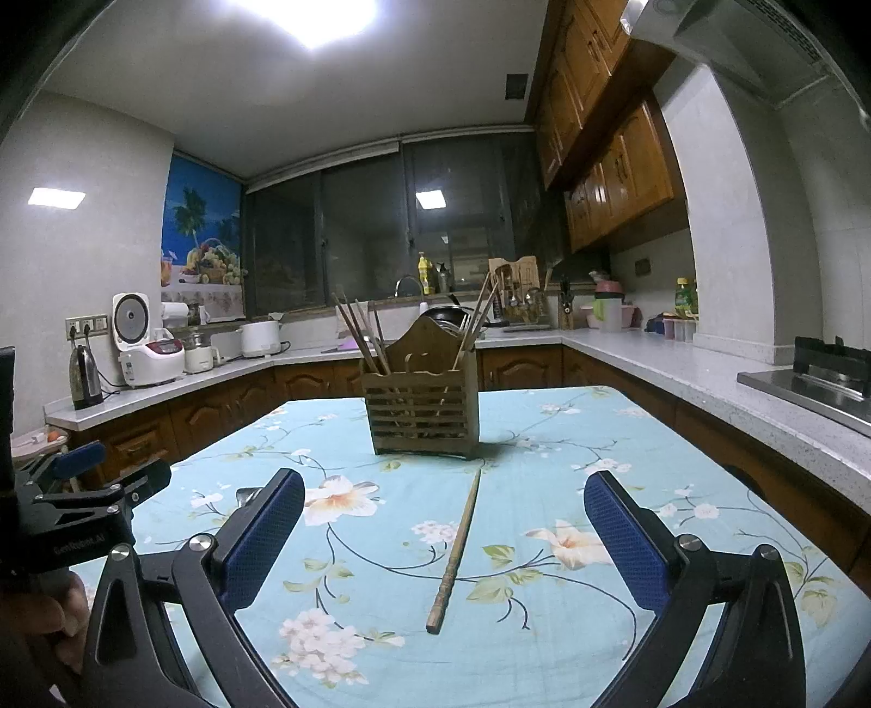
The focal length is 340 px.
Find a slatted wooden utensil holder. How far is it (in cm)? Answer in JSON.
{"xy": [422, 407], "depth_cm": 40.6}
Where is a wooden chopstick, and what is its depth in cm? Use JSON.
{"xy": [436, 615], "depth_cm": 16.6}
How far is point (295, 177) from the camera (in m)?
1.986
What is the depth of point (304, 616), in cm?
16.2
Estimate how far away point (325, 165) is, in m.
1.955
